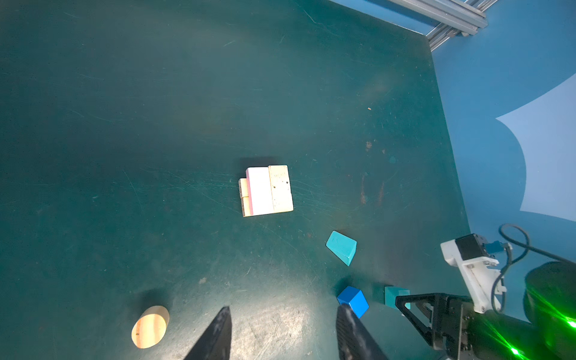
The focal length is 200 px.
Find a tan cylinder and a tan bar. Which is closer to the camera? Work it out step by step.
Tan cylinder: pixel (150, 326), depth ≈ 20.5 cm
Tan bar: pixel (280, 188), depth ≈ 28.5 cm
Comparison: 20.5 < 28.5
Answer: tan cylinder
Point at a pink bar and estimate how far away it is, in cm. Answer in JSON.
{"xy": [259, 190], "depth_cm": 27.2}
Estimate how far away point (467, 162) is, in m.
0.521
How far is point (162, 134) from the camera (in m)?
0.260
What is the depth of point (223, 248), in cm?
27.1
